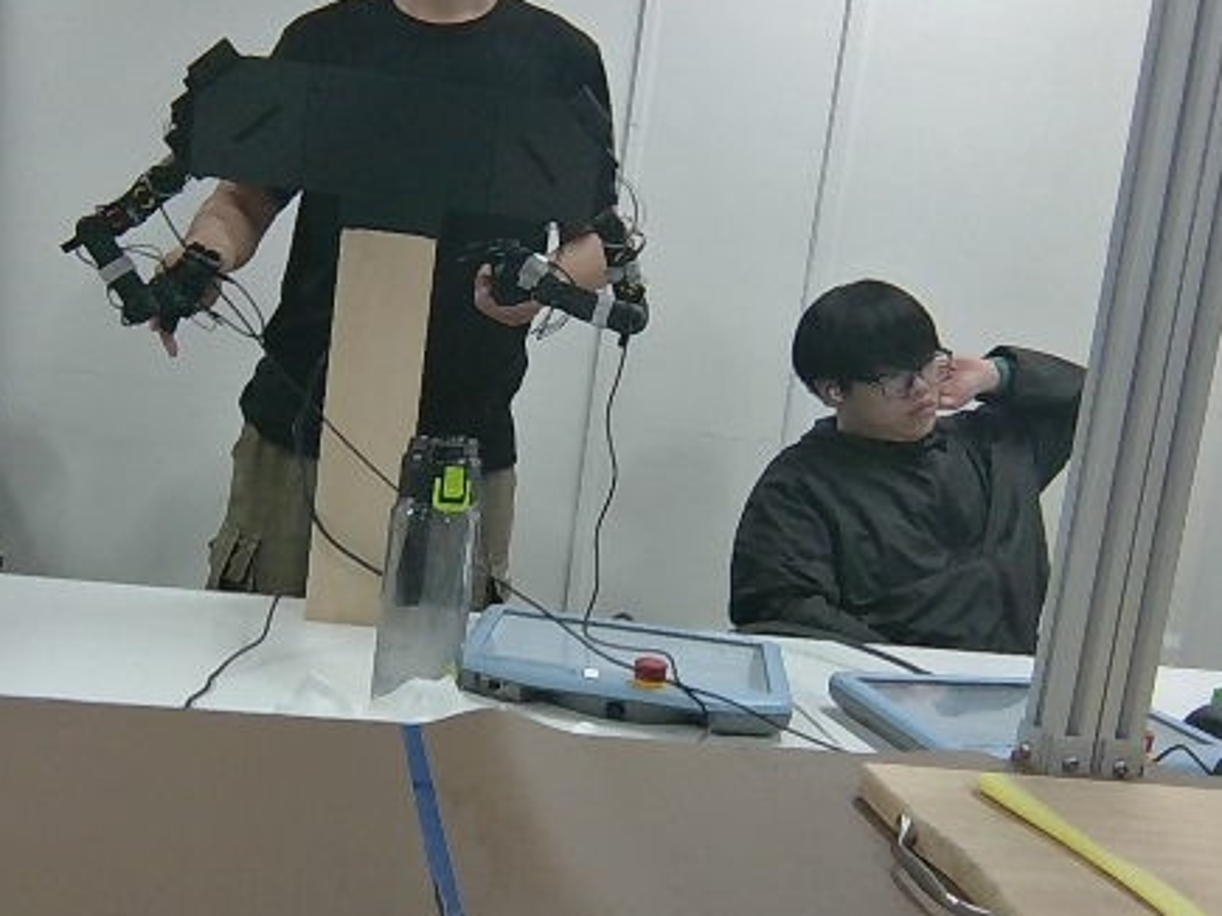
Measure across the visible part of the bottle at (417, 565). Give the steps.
True size: about 6.8 cm
Edge pixels: (384, 562), (474, 572)
Apparent size = sqrt((474 - 384)^2 + (572 - 562)^2) = 91 px
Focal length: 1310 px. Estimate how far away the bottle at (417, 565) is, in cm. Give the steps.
Distance from the camera = focal length * true size / apparent size = 1310 * 6.8 / 91 = 97.9 cm
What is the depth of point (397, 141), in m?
1.273
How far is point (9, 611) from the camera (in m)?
1.245
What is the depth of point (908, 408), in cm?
199.7
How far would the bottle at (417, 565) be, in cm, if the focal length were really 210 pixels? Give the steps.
Distance from the camera = focal length * true size / apparent size = 210 * 6.8 / 91 = 15.7 cm
